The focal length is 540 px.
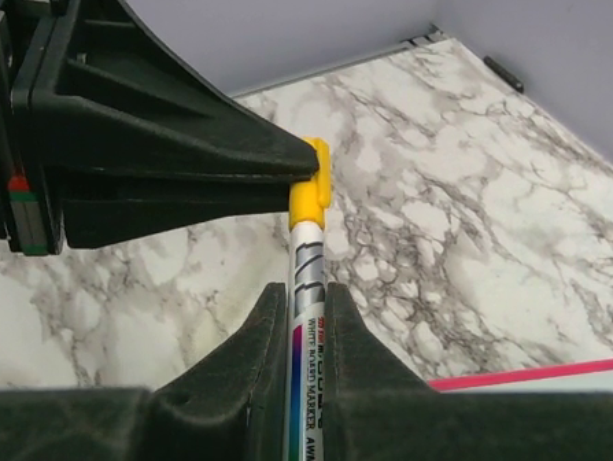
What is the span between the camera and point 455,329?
491 mm

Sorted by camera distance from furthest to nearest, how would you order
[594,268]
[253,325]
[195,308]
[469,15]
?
[469,15] > [594,268] > [195,308] > [253,325]

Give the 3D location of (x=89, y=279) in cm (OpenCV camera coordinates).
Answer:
(-20.1, 4.5, 51.0)

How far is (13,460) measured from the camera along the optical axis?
3.4 centimetres

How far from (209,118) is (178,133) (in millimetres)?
22

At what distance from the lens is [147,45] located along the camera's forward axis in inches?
7.41

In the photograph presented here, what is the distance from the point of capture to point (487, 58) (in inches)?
29.58

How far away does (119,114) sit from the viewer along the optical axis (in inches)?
5.87

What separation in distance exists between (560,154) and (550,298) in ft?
0.716

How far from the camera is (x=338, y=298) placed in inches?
5.00

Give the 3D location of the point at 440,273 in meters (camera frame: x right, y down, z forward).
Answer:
(0.133, 0.043, 0.528)

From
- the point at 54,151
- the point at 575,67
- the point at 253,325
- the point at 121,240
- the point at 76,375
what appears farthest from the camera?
the point at 575,67

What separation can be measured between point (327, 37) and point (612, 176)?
1.365 feet

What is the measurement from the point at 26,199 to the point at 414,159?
0.516 meters

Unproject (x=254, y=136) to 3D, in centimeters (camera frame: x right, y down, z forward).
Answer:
(-1.7, -3.0, 17.5)

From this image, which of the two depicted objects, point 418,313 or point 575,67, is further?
point 575,67

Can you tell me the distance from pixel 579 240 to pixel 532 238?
0.052 m

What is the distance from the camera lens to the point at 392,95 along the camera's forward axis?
27.54 inches

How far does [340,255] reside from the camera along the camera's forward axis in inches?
21.13

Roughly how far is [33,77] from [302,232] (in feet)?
0.273

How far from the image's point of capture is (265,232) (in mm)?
551

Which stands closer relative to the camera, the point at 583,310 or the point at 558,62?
the point at 583,310

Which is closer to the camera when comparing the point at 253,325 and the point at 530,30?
the point at 253,325
